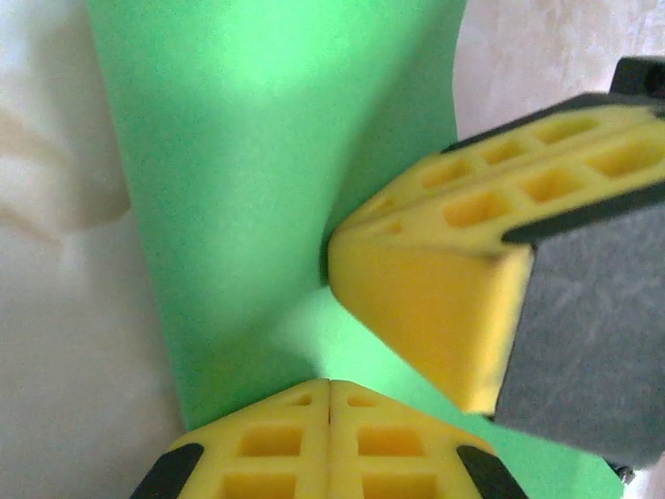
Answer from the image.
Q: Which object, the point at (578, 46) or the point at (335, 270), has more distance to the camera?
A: point at (578, 46)
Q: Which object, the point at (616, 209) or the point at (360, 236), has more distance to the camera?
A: point at (360, 236)
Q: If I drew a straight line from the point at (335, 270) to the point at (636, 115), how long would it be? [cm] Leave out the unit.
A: 6.2
